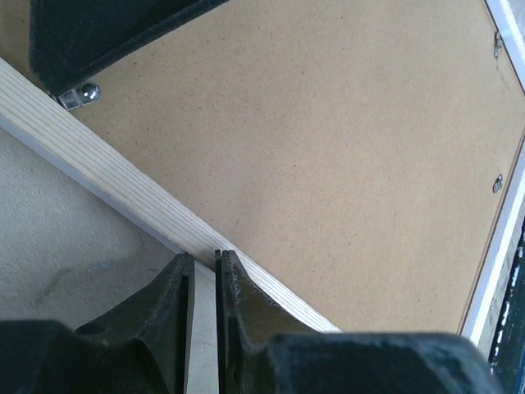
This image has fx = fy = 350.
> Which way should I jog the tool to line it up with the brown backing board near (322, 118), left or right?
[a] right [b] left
a
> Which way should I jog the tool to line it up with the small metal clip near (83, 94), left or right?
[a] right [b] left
b
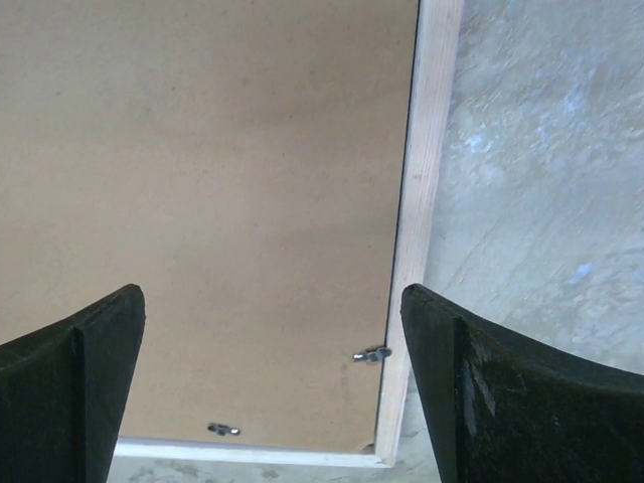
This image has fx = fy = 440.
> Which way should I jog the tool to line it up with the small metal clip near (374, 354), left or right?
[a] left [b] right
b
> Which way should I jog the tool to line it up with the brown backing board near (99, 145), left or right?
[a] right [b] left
b
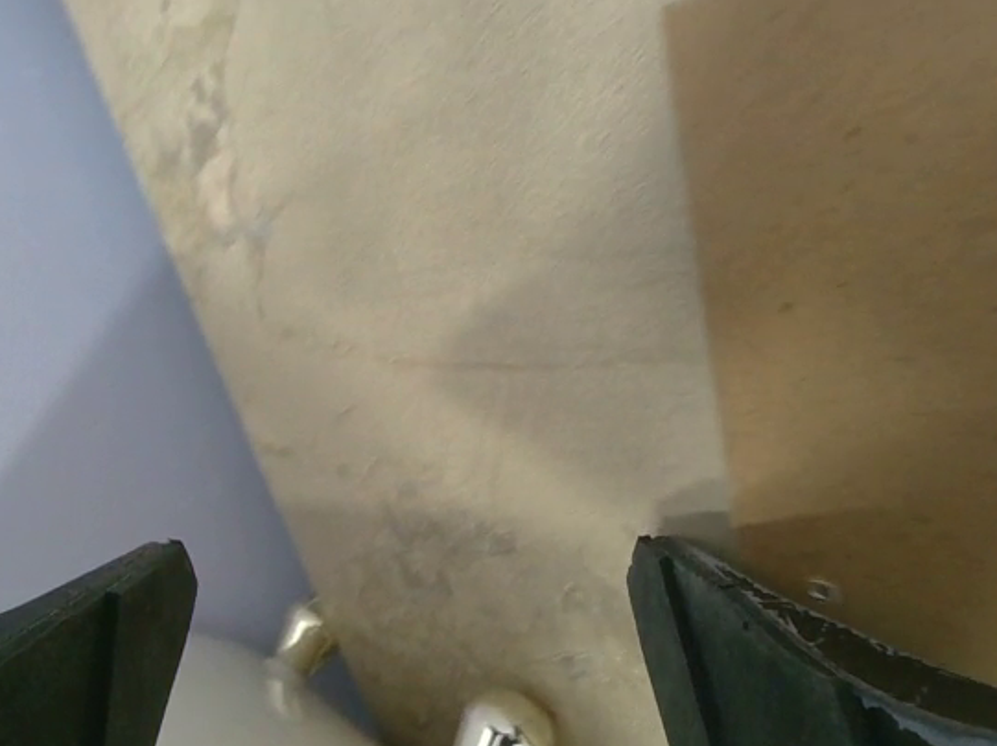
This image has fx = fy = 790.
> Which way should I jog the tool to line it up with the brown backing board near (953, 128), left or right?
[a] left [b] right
b
